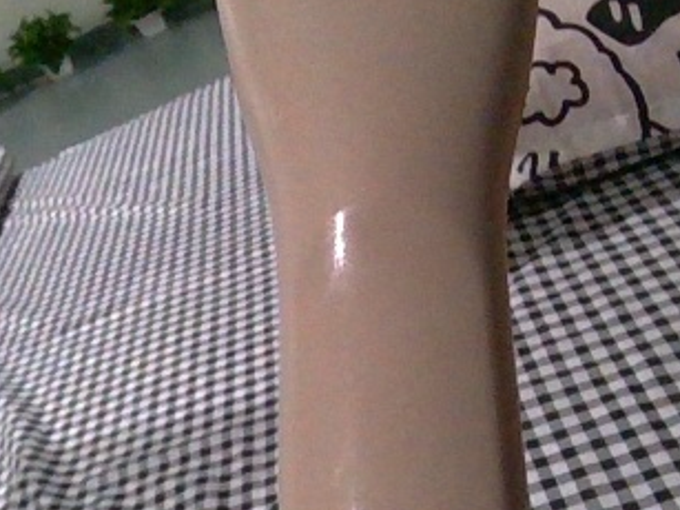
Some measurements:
Identify the one closer to the camera: pixel (x=328, y=406) or pixel (x=209, y=260).
Answer: pixel (x=328, y=406)
How far does the camera sit from pixel (x=300, y=393)?
Answer: 0.082m
Judging from the image, how far is pixel (x=300, y=194) from pixel (x=209, y=260)?
Answer: 1.004m
Pixel (x=300, y=194) is how far from the camera?
Answer: 0.092m
From where the camera sits, does pixel (x=656, y=127) lie nearer than pixel (x=56, y=169)?
Answer: yes
